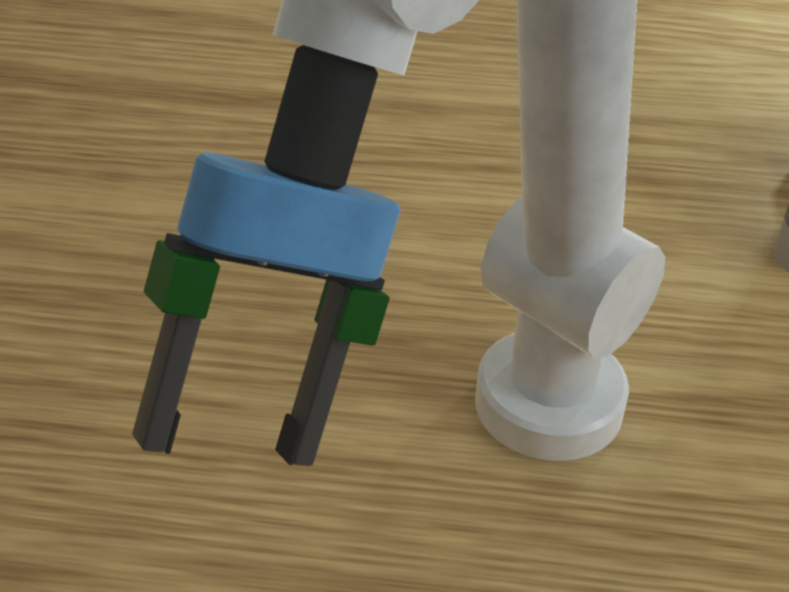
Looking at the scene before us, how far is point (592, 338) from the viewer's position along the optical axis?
0.791m

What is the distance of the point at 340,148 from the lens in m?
0.574

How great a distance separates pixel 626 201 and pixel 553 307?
1.189 feet

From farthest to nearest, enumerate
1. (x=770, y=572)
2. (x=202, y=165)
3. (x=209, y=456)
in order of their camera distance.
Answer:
(x=209, y=456) → (x=770, y=572) → (x=202, y=165)

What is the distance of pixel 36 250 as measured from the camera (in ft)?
3.413

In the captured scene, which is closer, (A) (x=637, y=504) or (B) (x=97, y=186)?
(A) (x=637, y=504)

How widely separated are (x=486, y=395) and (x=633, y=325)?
122 millimetres

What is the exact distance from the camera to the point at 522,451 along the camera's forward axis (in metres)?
0.877

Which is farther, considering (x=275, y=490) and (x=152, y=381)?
(x=275, y=490)

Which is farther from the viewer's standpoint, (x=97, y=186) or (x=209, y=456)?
(x=97, y=186)

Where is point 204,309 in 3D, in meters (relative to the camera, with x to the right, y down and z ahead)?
(-0.091, 0.006, 0.573)

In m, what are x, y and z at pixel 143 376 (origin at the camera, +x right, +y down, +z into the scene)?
(-0.195, 0.062, 0.930)

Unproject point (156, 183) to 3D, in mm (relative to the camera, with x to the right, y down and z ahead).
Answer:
(-223, -106, 1121)

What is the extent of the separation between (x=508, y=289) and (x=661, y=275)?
0.107 m

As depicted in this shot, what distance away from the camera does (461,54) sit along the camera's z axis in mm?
1322

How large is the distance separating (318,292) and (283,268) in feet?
1.365

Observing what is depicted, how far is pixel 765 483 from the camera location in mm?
871

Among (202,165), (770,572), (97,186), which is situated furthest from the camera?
(97,186)

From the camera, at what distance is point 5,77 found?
1.251 metres

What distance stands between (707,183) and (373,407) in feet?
1.456

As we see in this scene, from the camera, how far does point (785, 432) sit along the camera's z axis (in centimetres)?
91.0

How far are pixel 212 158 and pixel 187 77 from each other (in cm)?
73.1

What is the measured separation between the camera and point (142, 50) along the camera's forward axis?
1302 millimetres
